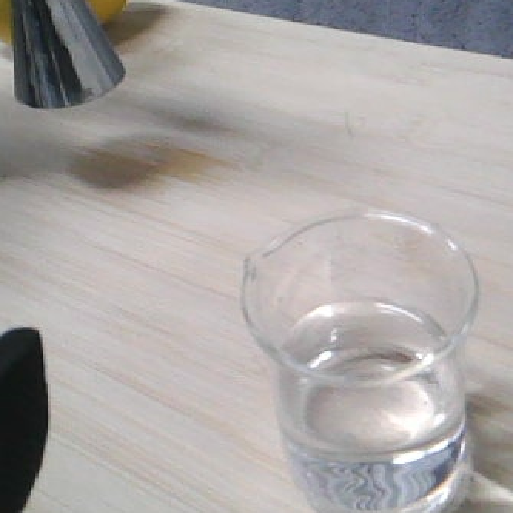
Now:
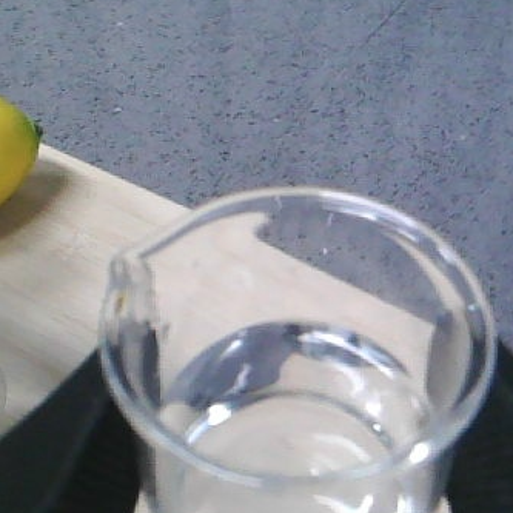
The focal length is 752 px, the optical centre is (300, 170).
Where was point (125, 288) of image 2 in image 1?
moved
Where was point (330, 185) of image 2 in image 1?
[398, 8]
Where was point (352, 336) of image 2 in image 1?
out of view
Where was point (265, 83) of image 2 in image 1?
out of view
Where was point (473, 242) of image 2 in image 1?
out of view
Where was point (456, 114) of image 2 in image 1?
out of view
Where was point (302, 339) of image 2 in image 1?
out of view
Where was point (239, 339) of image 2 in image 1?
out of view
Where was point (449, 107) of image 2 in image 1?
out of view
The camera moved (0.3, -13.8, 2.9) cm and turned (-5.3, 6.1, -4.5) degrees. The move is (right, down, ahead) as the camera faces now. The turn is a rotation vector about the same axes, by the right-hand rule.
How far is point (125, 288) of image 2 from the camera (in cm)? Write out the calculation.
In image 1: it moved, so can't triangulate
Depth ≈ 10.1 cm
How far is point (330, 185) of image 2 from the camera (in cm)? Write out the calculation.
In image 1: (398, 8)
Lens distortion: small
With the camera's turn undone = (398, 8) rotated by (5.3, -6.1, 4.5) degrees = (334, -59)
Shift in y = -59 - 185 = -244 px
Pixels from centre = -59 - 170 = -229 px
Depth = (focal length * move down - pixels from centre * move ahead) / shift = (752 * (-13.8) - (-229) * 2.9) / (-244) = (-10377.6 - (-664.1)) / (-244) = -9713.5 / (-244) = 39.8 cm
